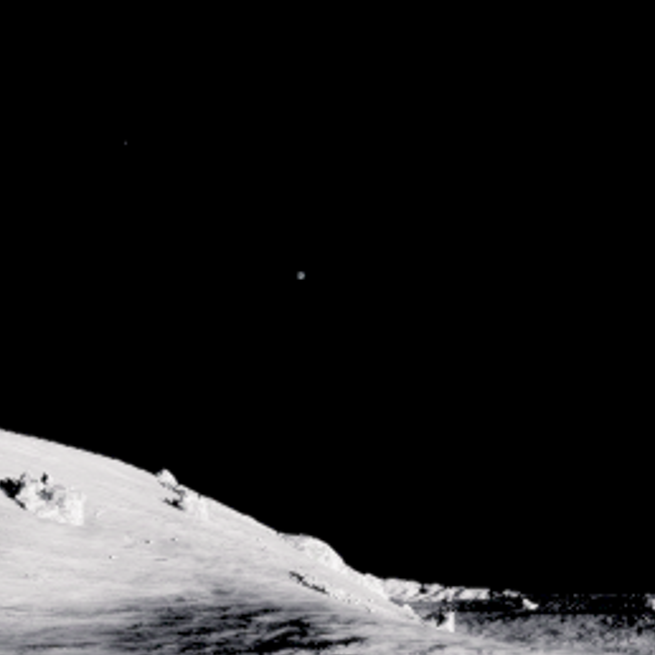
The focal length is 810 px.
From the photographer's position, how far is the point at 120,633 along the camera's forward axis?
88.9 ft

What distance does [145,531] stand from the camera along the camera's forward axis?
207 ft

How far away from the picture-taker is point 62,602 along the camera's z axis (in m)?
34.5

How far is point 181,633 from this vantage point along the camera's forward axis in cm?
2757

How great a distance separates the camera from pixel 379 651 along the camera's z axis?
24.8 metres

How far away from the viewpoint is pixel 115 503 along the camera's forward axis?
2810 inches

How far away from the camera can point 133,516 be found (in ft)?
225

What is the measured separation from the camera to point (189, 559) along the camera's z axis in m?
55.3
